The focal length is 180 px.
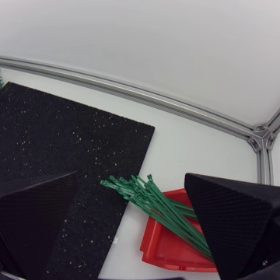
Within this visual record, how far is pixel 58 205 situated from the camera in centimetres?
7.9

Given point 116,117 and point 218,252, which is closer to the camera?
point 218,252

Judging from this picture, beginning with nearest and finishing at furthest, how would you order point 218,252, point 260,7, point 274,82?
point 218,252 → point 260,7 → point 274,82

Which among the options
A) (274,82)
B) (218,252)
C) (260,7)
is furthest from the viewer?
(274,82)

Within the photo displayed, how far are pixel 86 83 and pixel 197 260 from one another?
608 mm

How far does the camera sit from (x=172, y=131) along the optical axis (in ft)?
1.664

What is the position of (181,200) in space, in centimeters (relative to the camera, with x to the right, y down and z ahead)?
(8.1, 11.8, 32.4)

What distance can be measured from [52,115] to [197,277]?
576 millimetres

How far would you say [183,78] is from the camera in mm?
481

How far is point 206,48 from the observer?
1.248 feet

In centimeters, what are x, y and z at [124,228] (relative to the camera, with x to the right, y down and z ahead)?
(-3.3, 19.6, 35.2)

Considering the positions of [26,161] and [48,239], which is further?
[26,161]

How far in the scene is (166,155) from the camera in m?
0.462

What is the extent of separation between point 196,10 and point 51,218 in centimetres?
44.1

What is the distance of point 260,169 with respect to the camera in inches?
18.03

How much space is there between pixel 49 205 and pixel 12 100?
0.602m

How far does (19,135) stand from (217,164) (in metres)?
0.574

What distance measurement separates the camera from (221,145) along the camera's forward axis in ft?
1.643

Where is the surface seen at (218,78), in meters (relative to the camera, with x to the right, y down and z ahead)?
(0.219, -0.169, 0.437)

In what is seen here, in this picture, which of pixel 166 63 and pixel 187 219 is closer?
pixel 187 219

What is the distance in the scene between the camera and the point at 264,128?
473 millimetres

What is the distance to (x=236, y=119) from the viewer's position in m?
0.520

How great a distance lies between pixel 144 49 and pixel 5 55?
0.696 meters
